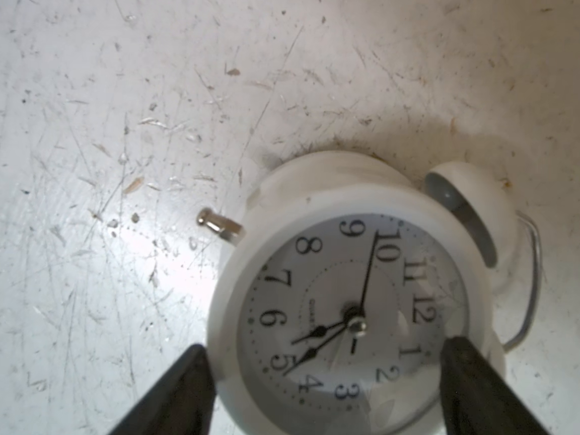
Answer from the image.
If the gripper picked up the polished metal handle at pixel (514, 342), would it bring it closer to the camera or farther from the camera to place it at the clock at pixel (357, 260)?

Closer.

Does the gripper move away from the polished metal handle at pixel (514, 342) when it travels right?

No.

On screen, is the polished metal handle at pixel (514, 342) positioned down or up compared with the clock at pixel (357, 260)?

Down.

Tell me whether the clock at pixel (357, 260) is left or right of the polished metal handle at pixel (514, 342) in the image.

Left.

